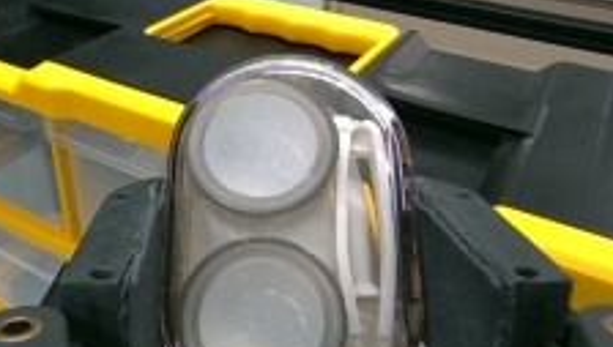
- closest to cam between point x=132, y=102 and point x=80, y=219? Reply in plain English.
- Point x=132, y=102 is closer to the camera.
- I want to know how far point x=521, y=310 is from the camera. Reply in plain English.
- That's 7.3 cm.
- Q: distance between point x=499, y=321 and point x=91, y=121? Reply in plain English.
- 20.0 cm or so.
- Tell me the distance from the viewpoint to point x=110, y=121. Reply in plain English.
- It's 23.1 cm away.
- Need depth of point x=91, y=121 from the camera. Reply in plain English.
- It's about 23.6 cm away.
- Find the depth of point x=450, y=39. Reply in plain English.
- Depth: 149.5 cm.
